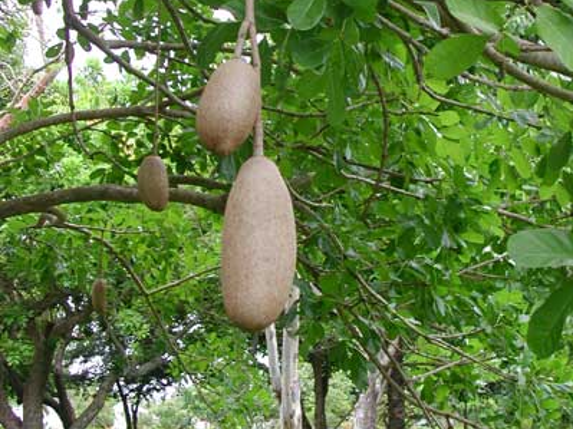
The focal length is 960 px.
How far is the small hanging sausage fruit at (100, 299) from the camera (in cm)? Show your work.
Endpoints: (99, 278), (101, 315)
Physical size ~ 12.8 cm
Apparent size = sqrt((101 - 99)**2 + (315 - 278)**2) = 37 px
Distance from the camera = focal length * physical size / apparent size = 960 * 12.8 / 37 = 332.1 cm
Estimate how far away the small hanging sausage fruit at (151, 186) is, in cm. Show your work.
Endpoints: (153, 154), (153, 210)
Physical size ~ 11.4 cm
Apparent size = 210 - 154 = 56 px
Distance from the camera = focal length * physical size / apparent size = 960 * 11.4 / 56 = 195.4 cm
